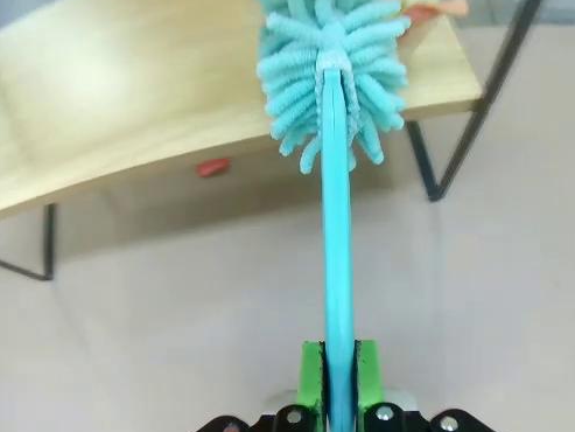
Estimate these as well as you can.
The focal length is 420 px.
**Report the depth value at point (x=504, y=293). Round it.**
34 cm.

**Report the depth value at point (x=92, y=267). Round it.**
39 cm.

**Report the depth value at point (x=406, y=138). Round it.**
40 cm.

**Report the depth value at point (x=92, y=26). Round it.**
28 cm.

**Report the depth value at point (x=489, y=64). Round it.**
41 cm.

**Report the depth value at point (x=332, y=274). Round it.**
15 cm.

